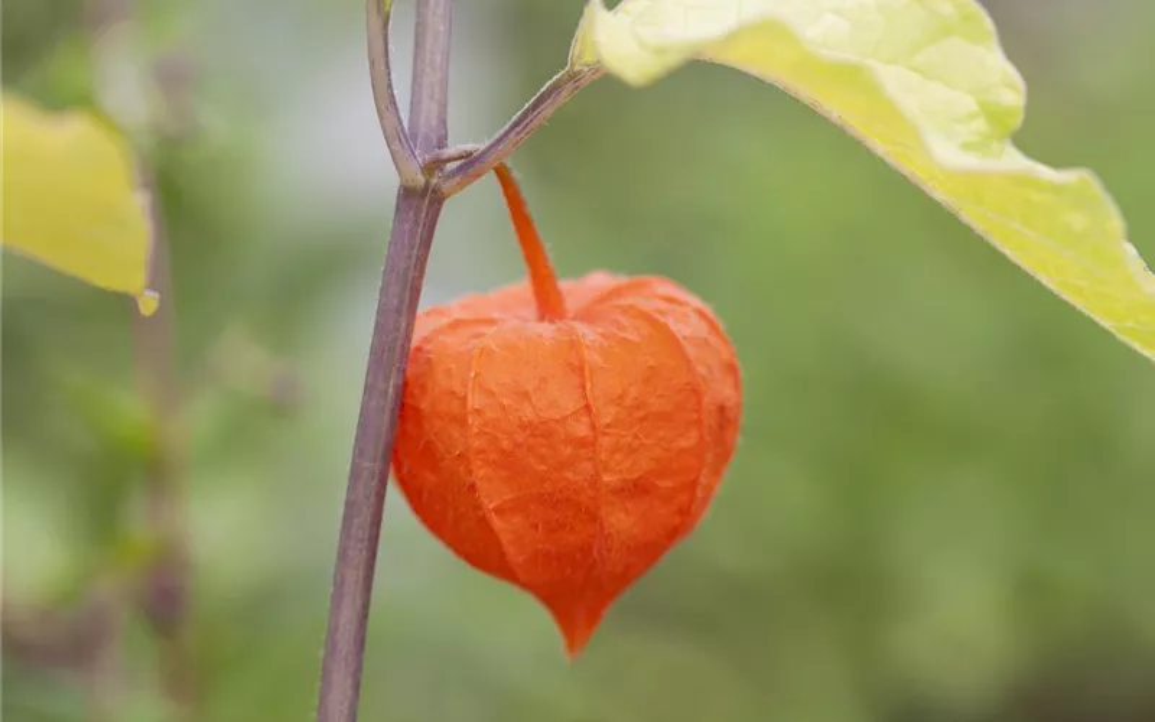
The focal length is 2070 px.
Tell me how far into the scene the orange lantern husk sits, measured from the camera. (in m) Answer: 0.261 m, roughly.
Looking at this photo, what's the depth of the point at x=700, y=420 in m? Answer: The depth is 0.270 m.
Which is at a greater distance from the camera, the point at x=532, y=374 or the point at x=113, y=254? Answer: The point at x=532, y=374, by depth.
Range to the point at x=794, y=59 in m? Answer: It's about 0.205 m away.
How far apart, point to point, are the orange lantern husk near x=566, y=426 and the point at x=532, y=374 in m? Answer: It comes to 0.009 m.
